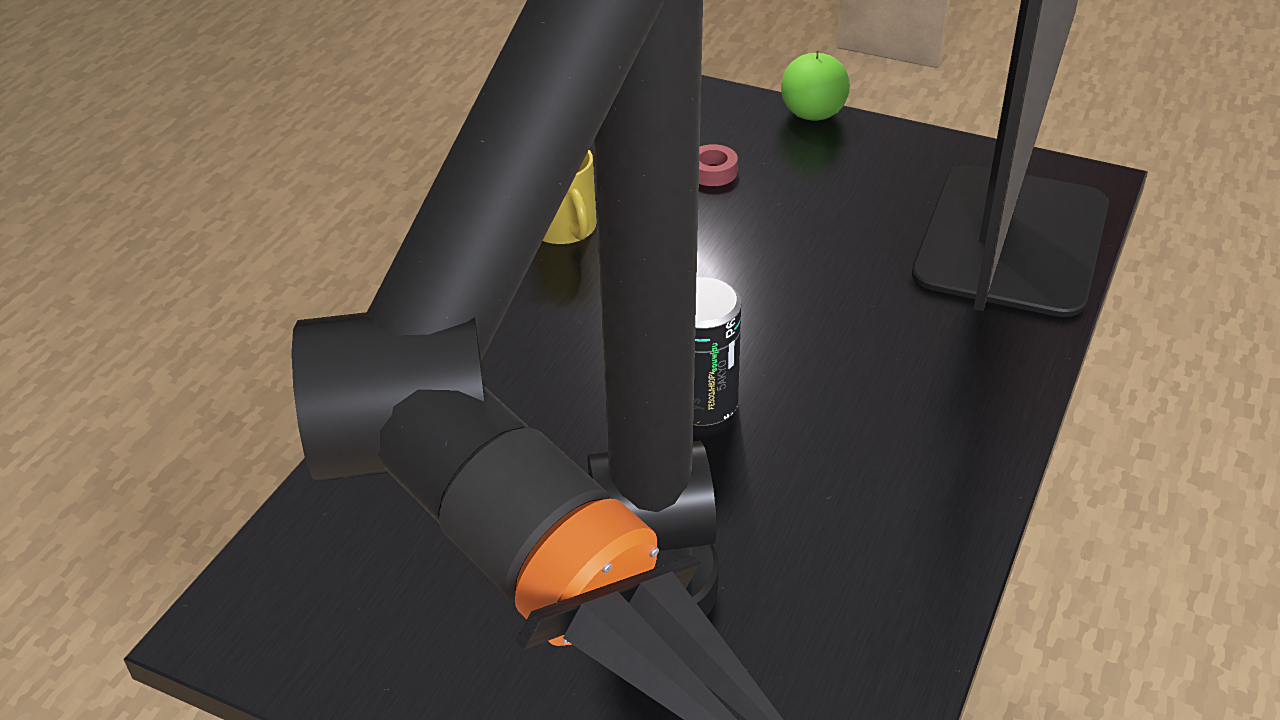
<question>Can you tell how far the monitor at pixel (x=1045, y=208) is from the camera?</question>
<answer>4.7 ft</answer>
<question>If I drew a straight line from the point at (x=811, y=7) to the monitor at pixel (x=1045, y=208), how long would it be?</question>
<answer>6.4 ft</answer>
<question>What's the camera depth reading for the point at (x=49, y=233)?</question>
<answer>8.7 ft</answer>
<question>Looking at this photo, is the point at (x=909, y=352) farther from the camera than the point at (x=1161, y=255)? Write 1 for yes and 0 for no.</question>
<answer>0</answer>
